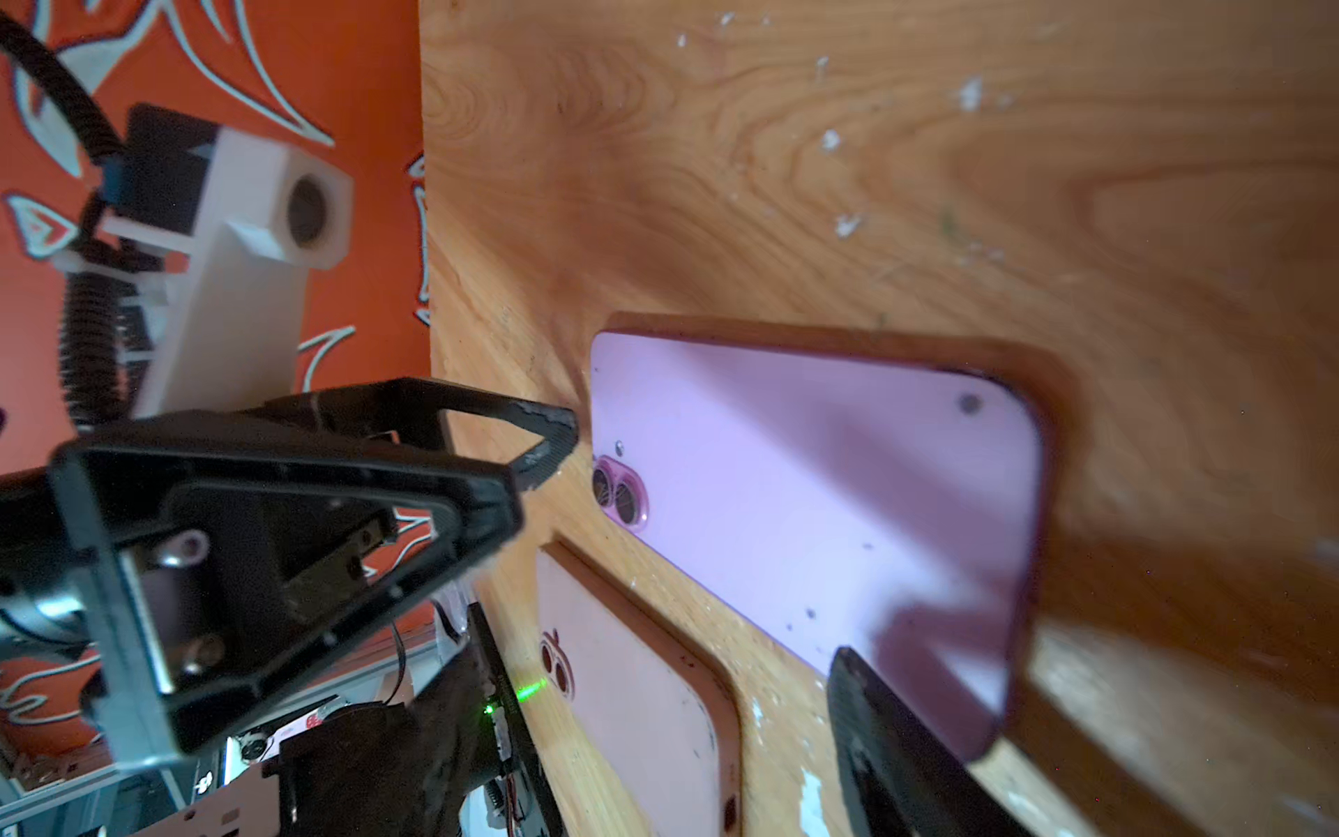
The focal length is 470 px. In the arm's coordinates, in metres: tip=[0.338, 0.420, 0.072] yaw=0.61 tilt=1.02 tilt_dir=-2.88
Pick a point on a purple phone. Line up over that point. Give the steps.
Purple phone: pixel (834, 486)
Going straight down, the gripper lands at: (789, 602)
Offset right in the picture ≈ 0.011 m
Offset up in the picture ≈ 0.031 m
Picture right, in the arm's axes = (cos(yaw), sin(yaw)) = (cos(0.61), sin(0.61)) = (0.820, 0.573)
Picture up, in the arm's axes = (-sin(yaw), cos(yaw)) = (-0.573, 0.820)
Move = offset right × picture right + offset up × picture up = 0.011 × (0.820, 0.573) + 0.031 × (-0.573, 0.820) = (-0.009, 0.032) m
New position = tip + move = (0.338, 0.420) + (-0.009, 0.032) = (0.329, 0.452) m
Length of the move = √((-0.009)² + 0.032²) = 0.033 m
Lined up to begin with (within 0.02 m)? 0.033 ≥ 0.02, so no
